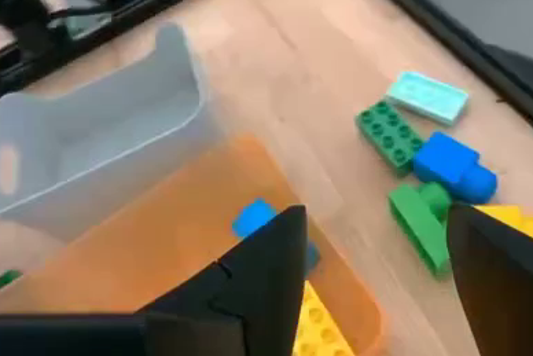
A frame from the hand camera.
[request] For my lab report, what is the width of the green brick at (381, 123) (centimeters)? Reply in plain English.
[reply] The green brick at (381, 123) measures 3.1 centimetres across.
[request] Range to the yellow brick at (323, 351) (centimeters)? Reply in plain English.
[reply] From the lens, the yellow brick at (323, 351) is about 27.6 centimetres away.
